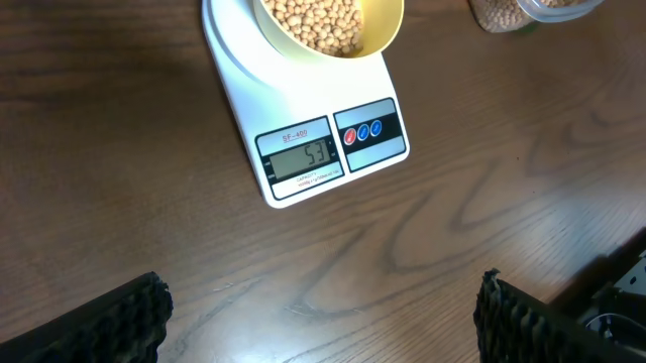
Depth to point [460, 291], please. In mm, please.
348 mm.
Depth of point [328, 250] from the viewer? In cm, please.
29.6 cm.
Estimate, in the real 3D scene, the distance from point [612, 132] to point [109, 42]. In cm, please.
64.8 cm.
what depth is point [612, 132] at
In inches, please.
19.4 in.
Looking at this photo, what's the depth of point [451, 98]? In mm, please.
374 mm.
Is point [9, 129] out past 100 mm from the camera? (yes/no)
Yes.
